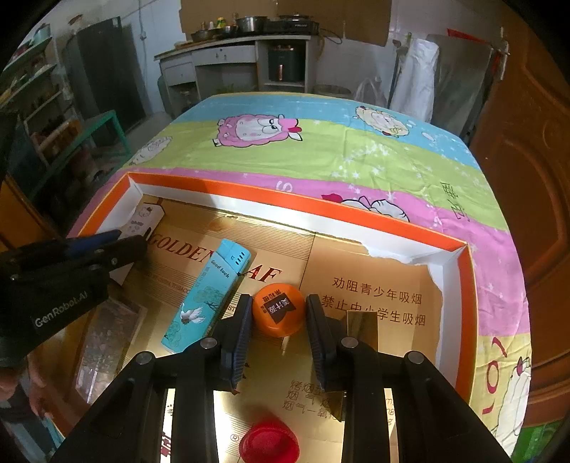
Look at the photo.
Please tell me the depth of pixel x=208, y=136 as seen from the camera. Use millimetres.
I'd say 260 mm.
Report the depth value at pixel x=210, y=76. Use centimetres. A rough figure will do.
It's 131 cm away.
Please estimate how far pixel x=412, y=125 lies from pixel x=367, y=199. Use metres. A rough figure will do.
It comes to 0.24 m.
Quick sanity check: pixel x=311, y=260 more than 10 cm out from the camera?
yep
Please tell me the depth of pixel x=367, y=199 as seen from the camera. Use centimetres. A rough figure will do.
It's about 18 cm away.
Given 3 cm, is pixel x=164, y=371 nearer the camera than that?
nope
